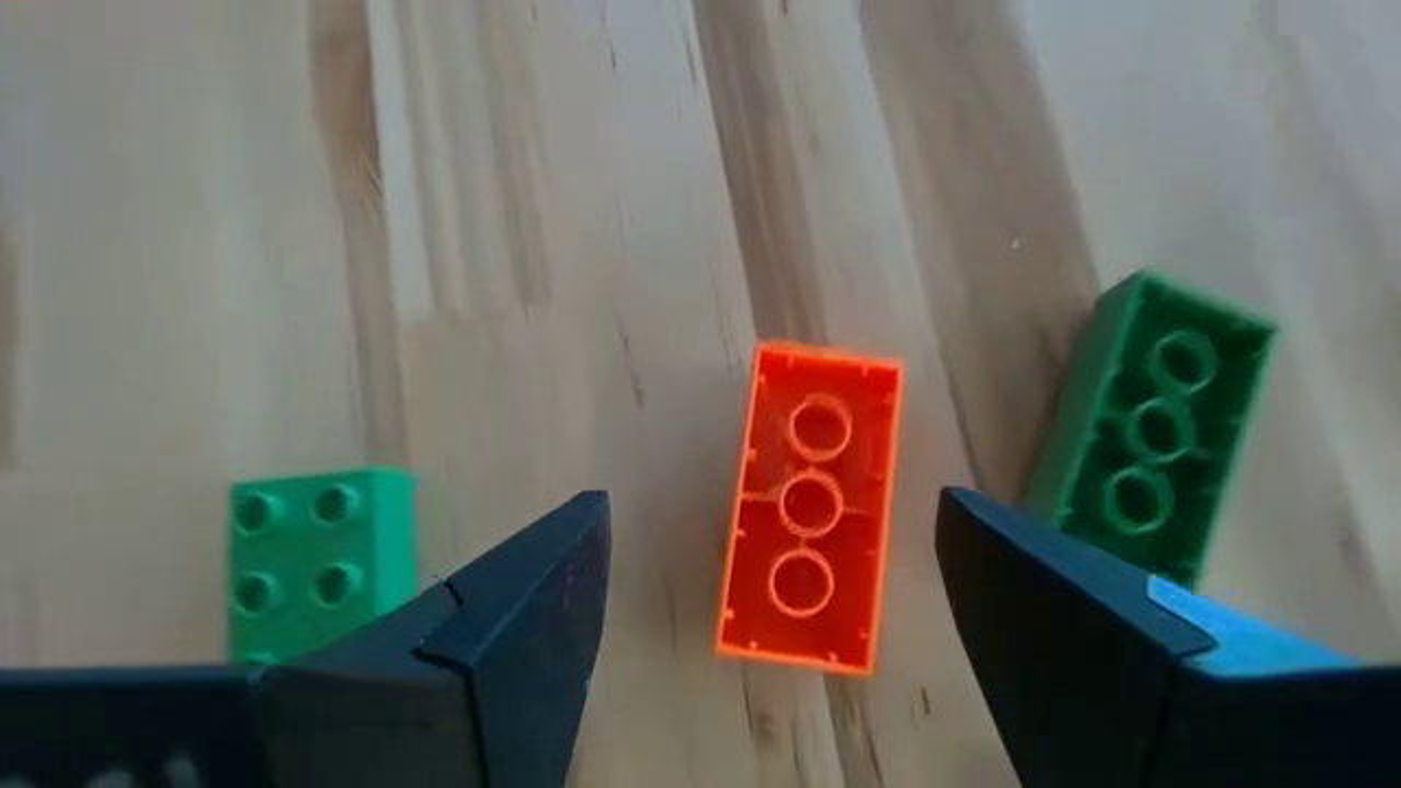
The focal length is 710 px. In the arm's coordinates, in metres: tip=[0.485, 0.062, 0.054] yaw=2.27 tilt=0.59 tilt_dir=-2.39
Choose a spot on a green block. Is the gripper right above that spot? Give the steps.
Green block: pixel (1150, 427)
Spot straight below the gripper: (772, 528)
Offset right in the picture ~ 0.082 m
Offset up in the picture ~ 0.021 m
Picture right, in the arm's axes = (cos(yaw), sin(yaw)) = (cos(2.27), sin(2.27)) = (-0.644, 0.765)
Picture up, in the arm's axes = (-sin(yaw), cos(yaw)) = (-0.765, -0.644)
Move = offset right * picture right + offset up * picture up = 0.082 * (-0.644, 0.765) + 0.021 * (-0.765, -0.644) = (-0.069, 0.049) m
New position = tip + move = (0.485, 0.062) + (-0.069, 0.049) = (0.416, 0.111) m
Distance to move = sqrt((-0.069)**2 + 0.049**2) = 0.085 m
Lined up (within 0.02 m)? 0.085 >= 0.02, so no
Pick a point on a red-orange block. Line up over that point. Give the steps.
Red-orange block: pixel (811, 508)
Spot straight below the gripper: (772, 528)
Offset right in the picture ~ 0.007 m
Offset up in the picture ~ 0.004 m
Picture right, in the arm's axes = (cos(yaw), sin(yaw)) = (cos(2.27), sin(2.27)) = (-0.644, 0.765)
Picture up, in the arm's axes = (-sin(yaw), cos(yaw)) = (-0.765, -0.644)
Move = offset right * picture right + offset up * picture up = 0.007 * (-0.644, 0.765) + 0.004 * (-0.765, -0.644) = (-0.008, 0.003) m
New position = tip + move = (0.485, 0.062) + (-0.008, 0.003) = (0.477, 0.065) m
Distance to move = sqrt((-0.008)**2 + 0.003**2) = 0.009 m
Lined up before the move (within 0.02 m)? 0.009 < 0.02, so yes
